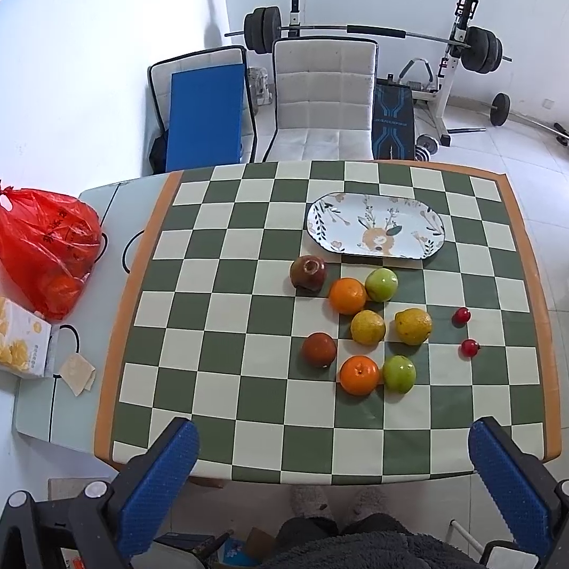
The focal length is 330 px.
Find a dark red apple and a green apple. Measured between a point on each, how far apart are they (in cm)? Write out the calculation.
Dark red apple: at (308, 274), depth ≈ 54.7 cm
Green apple: at (382, 284), depth ≈ 54.9 cm
Difference across the image ≈ 12.6 cm
Depth difference = 54.9 - 54.7 = 0.2 cm
Straight-line distance = sqrt(difference across the image^2 + depth difference^2) = sqrt(12.6^2 + 0.2^2) = 12.6 cm
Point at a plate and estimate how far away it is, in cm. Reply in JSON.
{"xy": [375, 224], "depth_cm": 64.8}
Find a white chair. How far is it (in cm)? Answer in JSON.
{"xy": [323, 100], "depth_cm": 110.7}
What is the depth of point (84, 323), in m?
0.558
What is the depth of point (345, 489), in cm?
108.9
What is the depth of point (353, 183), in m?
0.701
